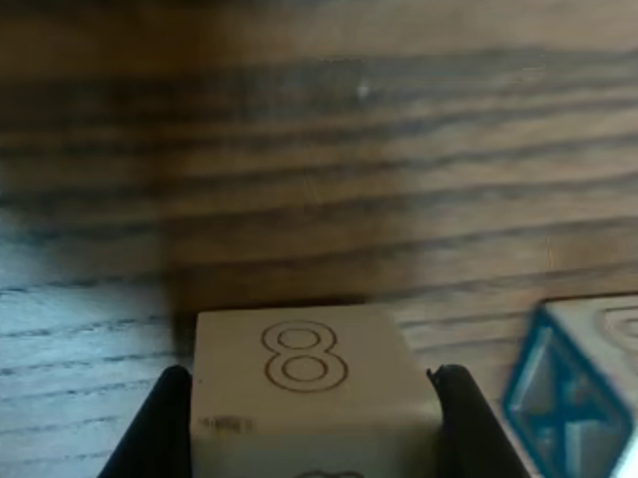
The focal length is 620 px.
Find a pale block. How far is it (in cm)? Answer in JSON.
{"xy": [314, 401], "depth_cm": 7.6}
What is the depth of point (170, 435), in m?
0.072
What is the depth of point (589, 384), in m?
0.102
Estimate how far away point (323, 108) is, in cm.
8.6
